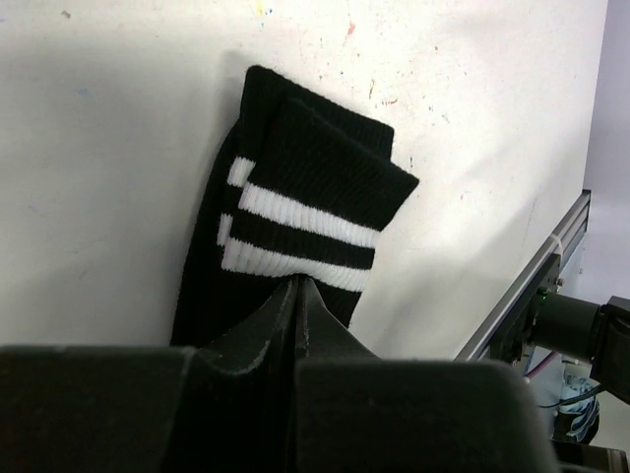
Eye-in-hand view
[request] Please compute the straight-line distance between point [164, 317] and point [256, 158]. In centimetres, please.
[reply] 5.9
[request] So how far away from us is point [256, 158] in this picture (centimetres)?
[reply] 11.8
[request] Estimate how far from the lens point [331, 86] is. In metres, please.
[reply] 0.158
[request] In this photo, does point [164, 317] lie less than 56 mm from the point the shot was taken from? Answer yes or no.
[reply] no
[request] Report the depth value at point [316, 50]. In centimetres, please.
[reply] 14.8
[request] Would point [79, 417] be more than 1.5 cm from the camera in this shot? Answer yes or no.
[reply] yes
